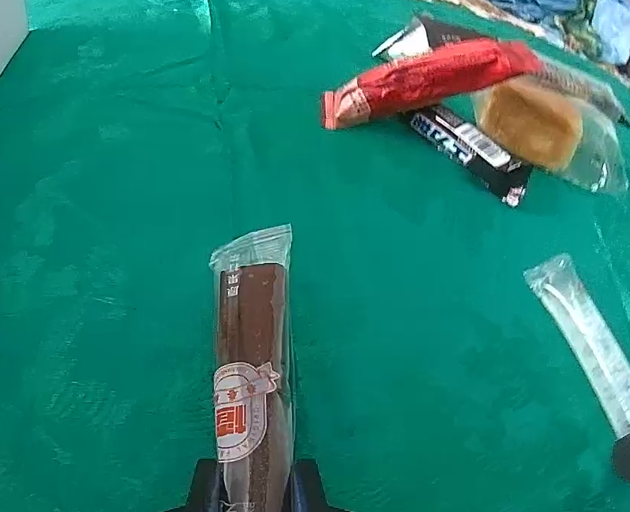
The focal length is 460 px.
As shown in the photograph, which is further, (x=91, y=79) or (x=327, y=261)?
(x=91, y=79)

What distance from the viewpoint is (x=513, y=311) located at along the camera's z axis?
0.197 m

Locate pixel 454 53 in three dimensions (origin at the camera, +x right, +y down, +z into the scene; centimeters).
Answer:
(8.1, -11.8, 23.9)

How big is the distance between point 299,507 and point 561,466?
119 mm

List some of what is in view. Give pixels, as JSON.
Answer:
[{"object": "clear snack packet", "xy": [595, 358]}]

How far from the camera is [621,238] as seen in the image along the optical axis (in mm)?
275

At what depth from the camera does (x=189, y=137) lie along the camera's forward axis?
0.231 meters

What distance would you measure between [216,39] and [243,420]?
0.997 ft

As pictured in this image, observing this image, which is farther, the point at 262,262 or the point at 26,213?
the point at 26,213

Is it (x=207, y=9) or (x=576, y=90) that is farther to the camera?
(x=207, y=9)

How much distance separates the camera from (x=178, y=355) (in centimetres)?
14.8

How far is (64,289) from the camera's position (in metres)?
0.155

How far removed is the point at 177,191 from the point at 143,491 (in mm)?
131

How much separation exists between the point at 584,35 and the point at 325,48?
1191mm

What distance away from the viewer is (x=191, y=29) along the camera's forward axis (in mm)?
337

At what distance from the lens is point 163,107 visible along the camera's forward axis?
24.8cm

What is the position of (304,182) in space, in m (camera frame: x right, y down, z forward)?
(-0.005, -0.036, 0.223)

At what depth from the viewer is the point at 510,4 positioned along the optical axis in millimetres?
1113
